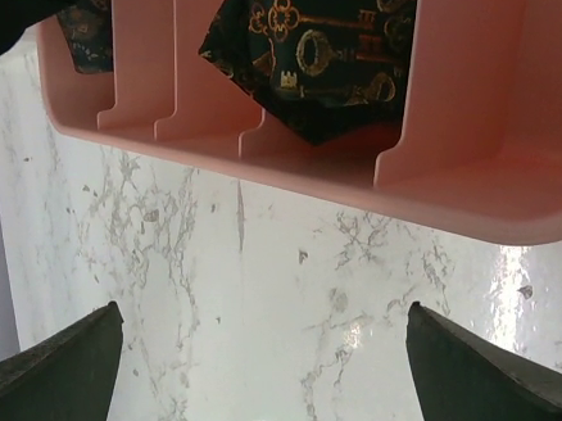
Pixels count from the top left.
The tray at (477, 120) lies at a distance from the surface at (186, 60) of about 4.9 in.
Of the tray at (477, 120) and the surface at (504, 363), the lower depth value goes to the surface at (504, 363).
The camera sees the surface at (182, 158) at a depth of 7.8 in.
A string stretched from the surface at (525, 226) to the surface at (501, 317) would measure 4.3 in.
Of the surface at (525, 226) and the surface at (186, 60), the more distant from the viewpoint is the surface at (186, 60).
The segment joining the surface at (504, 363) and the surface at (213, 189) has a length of 10.0 in.
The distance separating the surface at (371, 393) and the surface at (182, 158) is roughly 6.0 in.
